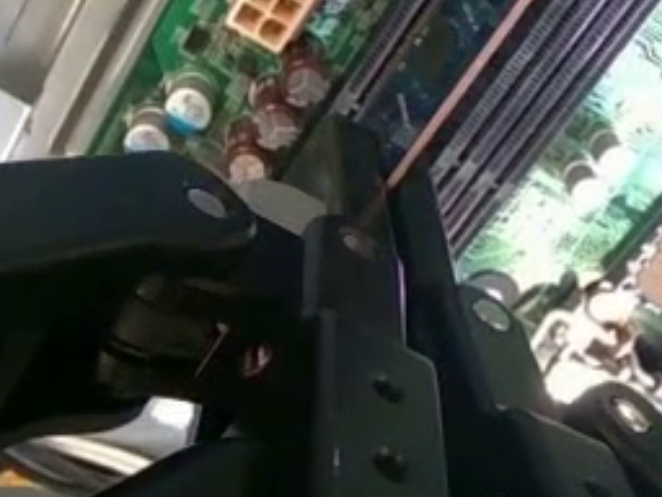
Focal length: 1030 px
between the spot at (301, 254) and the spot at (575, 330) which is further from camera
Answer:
spot at (575, 330)
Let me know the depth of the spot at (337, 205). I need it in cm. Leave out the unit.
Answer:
13.6
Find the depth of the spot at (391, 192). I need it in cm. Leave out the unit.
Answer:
14.9
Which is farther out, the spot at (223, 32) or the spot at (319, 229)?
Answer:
spot at (223, 32)
